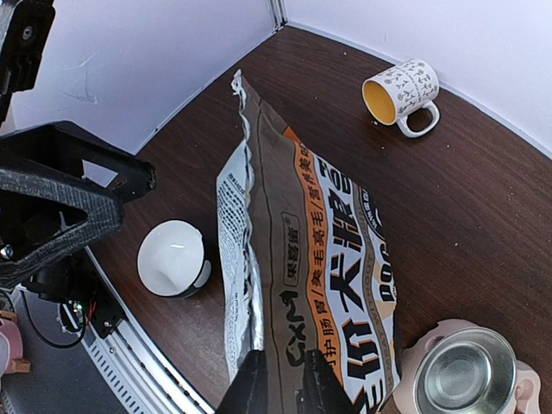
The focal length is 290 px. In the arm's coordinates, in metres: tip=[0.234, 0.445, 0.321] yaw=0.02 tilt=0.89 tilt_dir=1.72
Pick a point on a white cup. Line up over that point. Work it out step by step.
White cup: pixel (173, 266)
Spot straight below the gripper: (321, 346)
Gap right in the picture ≈ -0.218 m
Gap up in the picture ≈ 0.117 m
Picture right, in the arm's axes = (cos(yaw), sin(yaw)) = (cos(0.02), sin(0.02)) = (1.000, 0.020)
Picture up, in the arm's axes = (-sin(yaw), cos(yaw)) = (-0.020, 1.000)
Move = gap right · picture right + gap up · picture up = -0.218 · (1.000, 0.020) + 0.117 · (-0.020, 1.000) = (-0.220, 0.113) m
Goal = tip + move = (0.234, 0.445) + (-0.220, 0.113) = (0.014, 0.558) m
Distance to move = √((-0.220)² + 0.113²) = 0.247 m
Lined up before the move (within 0.02 m)? 0.247 ≥ 0.02, so no
